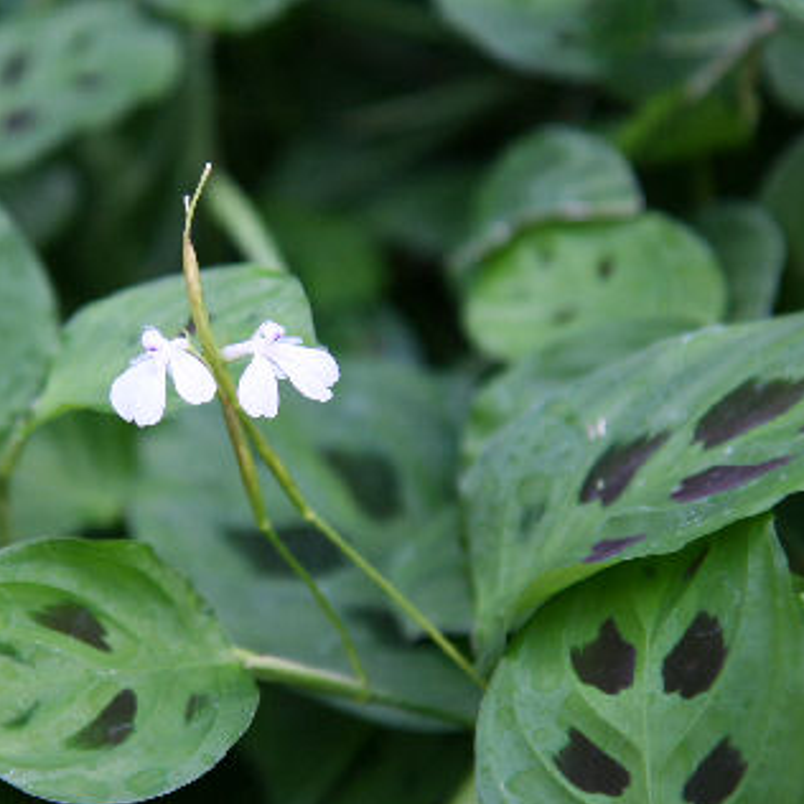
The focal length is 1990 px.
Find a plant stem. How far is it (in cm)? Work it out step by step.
Pixel: (240, 433)
Opposite edges: (184, 204), (362, 688)
Size in pixels = sqrt((362 - 184)**2 + (688 - 204)**2) = 516 px
Actual size ~ 9.1 cm
Depth = focal length * actual size / size in pixels = 1990 * 9.1 / 516 = 35.1 cm
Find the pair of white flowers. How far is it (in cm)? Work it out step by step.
Pixel: (199, 380)
Opposite edges: (113, 385), (334, 365)
Size in pixels = sqrt((334 - 113)**2 + (385 - 365)**2) = 222 px
Actual size ~ 3.8 cm
Depth = focal length * actual size / size in pixels = 1990 * 3.8 / 222 = 34.1 cm
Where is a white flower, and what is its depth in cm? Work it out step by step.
Pixel: (281, 367)
Opposite edges: (222, 354), (339, 375)
Size in pixels = sqrt((339 - 222)**2 + (375 - 354)**2) = 119 px
Actual size ~ 2.0 cm
Depth = focal length * actual size / size in pixels = 1990 * 2.0 / 119 = 33.4 cm
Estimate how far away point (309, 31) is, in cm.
65.5
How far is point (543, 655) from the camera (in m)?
0.364
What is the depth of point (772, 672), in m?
0.342
